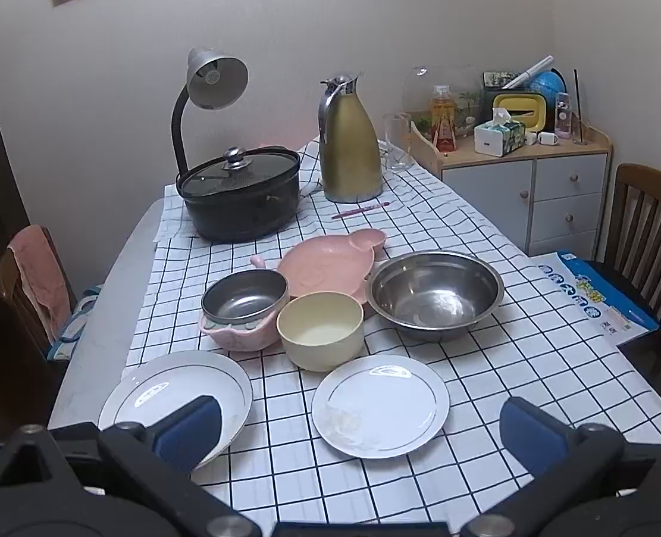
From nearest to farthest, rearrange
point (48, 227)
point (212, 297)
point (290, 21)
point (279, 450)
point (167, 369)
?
point (279, 450), point (167, 369), point (212, 297), point (290, 21), point (48, 227)

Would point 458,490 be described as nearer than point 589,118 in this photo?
Yes

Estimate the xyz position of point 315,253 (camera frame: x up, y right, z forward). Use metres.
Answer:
(0.027, -0.027, 0.777)

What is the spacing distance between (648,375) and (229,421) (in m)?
1.113

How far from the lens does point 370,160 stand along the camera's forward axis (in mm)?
970

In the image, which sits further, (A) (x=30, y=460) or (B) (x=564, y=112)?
(B) (x=564, y=112)

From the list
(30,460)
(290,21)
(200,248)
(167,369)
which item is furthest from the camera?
(290,21)

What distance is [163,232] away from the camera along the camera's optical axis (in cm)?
96.5

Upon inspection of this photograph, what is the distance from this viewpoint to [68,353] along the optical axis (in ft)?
3.408

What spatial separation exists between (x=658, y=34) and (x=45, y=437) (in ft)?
4.292

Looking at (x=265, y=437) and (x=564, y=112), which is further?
(x=564, y=112)

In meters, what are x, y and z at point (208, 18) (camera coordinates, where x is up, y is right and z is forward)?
(0.709, -0.355, 1.079)

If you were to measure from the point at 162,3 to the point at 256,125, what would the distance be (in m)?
0.482

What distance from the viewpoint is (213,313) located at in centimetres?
60.7

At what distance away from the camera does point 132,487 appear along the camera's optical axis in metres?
0.068

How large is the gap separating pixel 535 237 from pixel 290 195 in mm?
781

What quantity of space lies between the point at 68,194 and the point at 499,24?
1.482 meters

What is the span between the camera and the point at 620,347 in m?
0.871

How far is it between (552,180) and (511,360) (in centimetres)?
84.1

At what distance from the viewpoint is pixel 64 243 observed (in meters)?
1.303

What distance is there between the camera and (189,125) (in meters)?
1.226

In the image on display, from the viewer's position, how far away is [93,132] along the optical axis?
1.166 metres

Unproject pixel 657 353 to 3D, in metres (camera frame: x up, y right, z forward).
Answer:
(-0.214, 0.866, 0.926)
